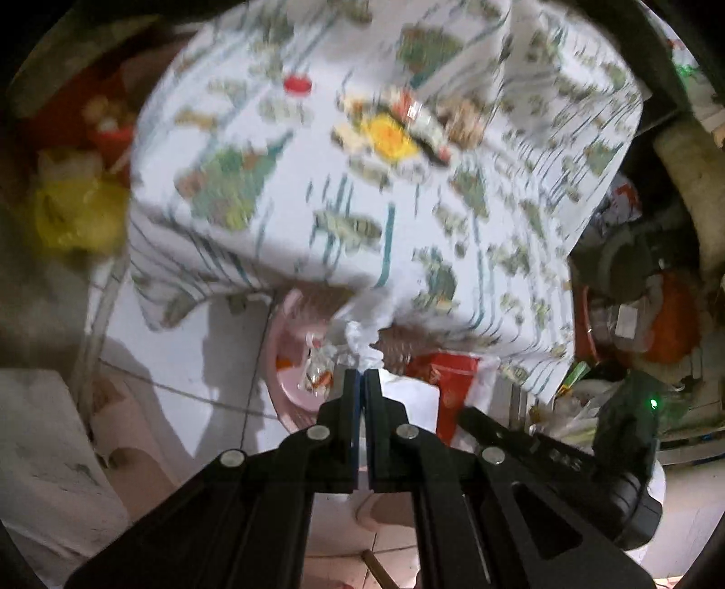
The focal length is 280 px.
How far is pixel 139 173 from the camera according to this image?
0.132m

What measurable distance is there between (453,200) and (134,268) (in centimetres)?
32.5

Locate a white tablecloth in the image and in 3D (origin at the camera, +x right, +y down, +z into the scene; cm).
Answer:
(408, 217), at (4.0, -7.4, 22.5)

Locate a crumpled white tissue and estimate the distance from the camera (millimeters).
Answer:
[362,338], 136 millimeters

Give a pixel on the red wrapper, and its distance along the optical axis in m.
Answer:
(448, 376), 0.229 m

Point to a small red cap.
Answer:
[297, 84]

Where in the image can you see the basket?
(283, 362)

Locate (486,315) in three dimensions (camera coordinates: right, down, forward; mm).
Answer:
(118, 10, 239)

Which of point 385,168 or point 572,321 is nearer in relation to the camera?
point 385,168

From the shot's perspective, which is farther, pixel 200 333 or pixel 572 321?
pixel 200 333

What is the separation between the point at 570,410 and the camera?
423 mm

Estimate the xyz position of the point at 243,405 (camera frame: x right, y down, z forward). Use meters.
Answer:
(-0.200, 0.172, 0.424)

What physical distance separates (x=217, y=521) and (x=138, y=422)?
46.9 centimetres

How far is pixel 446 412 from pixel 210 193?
0.239 meters

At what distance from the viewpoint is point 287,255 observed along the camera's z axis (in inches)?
7.00

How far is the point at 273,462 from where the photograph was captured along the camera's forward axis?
6.4cm

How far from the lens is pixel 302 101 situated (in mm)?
212

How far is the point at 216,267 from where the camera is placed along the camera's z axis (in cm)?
23.6

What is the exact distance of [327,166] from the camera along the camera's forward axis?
0.663 feet

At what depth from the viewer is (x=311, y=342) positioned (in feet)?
1.580

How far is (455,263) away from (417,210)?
5.9 cm

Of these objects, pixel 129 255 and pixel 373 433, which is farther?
pixel 129 255
